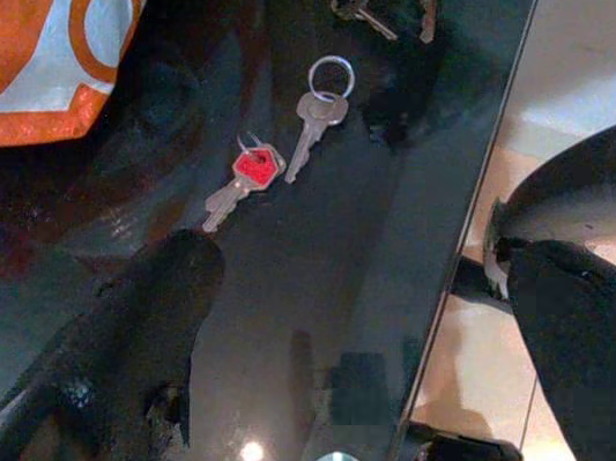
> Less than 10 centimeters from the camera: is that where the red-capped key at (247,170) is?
Nope.
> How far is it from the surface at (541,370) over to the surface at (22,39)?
~23.7 centimeters.
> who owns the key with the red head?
can't tell from the photo
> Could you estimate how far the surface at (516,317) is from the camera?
~10.0 centimeters.
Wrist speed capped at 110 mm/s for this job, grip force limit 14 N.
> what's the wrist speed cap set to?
110 mm/s
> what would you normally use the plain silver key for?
opening a lock
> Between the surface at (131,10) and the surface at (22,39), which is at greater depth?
The surface at (131,10).
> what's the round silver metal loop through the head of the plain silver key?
a key ring
